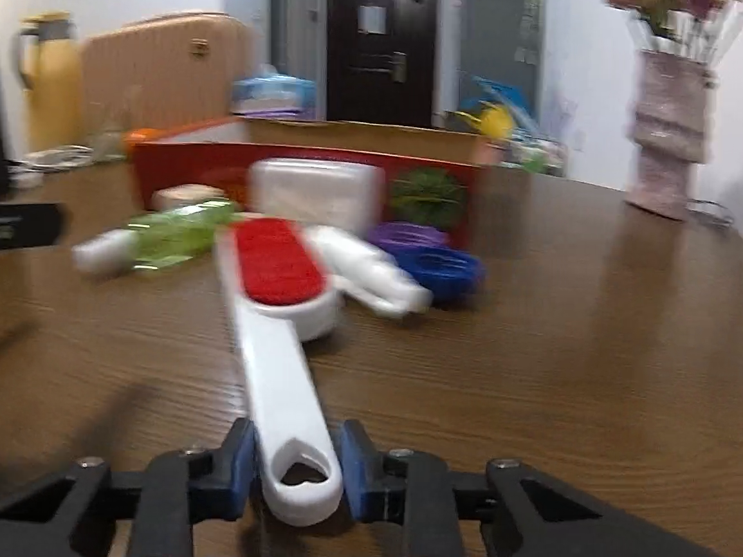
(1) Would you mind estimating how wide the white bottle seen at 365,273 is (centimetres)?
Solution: Around 3 cm.
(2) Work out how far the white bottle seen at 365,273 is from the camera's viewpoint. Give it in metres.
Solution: Around 0.28 m.
